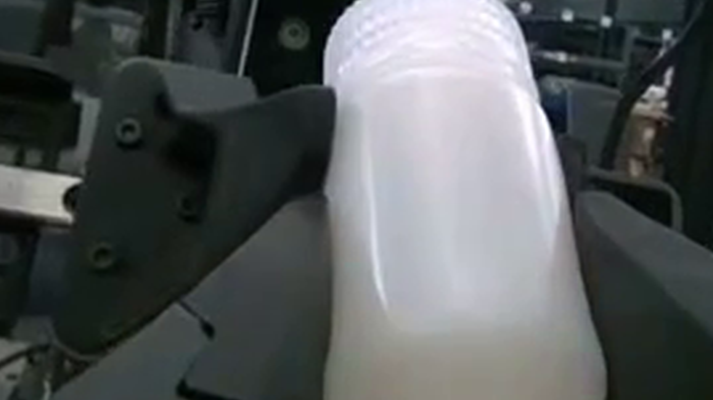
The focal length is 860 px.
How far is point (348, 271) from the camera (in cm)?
9.3
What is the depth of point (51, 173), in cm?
18.0
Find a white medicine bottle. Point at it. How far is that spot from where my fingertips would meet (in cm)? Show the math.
Where the fingertips would meet: pixel (452, 226), depth ≈ 11.0 cm
White medicine bottle: pixel (451, 239), depth ≈ 9.4 cm
Forward = object depth − fingertip depth = 9.4 − 11.0 = -1.6 cm
Right of the fingertips ≈ -0.2 cm
Down from the fingertips ≈ -0.1 cm
Straight-line distance = √(forward² + right² + down²) = √((-1.6)² + (-0.2)² + (-0.1)²) = 1.6 cm
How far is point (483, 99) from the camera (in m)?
0.108
